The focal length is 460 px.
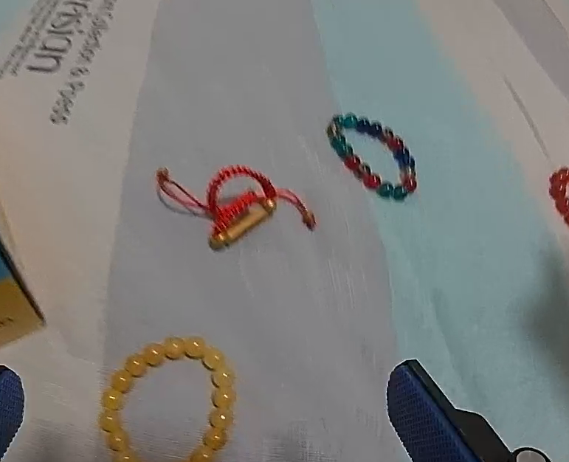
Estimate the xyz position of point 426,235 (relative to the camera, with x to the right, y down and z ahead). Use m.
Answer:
(0.089, 0.002, 0.273)

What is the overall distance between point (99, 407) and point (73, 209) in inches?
4.49

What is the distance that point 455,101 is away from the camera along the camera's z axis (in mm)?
367

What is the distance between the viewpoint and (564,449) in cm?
21.1

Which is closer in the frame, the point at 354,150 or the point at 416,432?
the point at 416,432

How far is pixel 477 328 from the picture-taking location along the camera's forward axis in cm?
24.3

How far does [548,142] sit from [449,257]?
0.662 feet

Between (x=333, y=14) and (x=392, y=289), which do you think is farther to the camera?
(x=333, y=14)

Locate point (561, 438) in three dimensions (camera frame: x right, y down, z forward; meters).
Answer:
(0.173, 0.118, 0.214)

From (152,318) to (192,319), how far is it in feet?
0.065

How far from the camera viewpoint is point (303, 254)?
0.809ft

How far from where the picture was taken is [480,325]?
0.802ft

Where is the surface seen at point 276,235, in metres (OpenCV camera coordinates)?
(-0.004, 0.002, 0.250)

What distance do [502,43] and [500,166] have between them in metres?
0.243

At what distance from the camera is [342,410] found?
8.02 inches

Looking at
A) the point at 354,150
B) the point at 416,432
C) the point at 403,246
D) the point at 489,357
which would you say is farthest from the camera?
the point at 354,150

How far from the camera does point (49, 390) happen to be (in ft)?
0.590

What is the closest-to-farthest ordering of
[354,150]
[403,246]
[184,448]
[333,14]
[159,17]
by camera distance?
[184,448]
[403,246]
[354,150]
[159,17]
[333,14]

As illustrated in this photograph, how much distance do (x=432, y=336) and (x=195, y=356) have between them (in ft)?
0.416

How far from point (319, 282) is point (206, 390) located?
0.271 ft

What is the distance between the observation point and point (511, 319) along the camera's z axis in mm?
251

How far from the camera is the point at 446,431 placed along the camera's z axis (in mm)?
84

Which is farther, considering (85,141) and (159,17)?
(159,17)
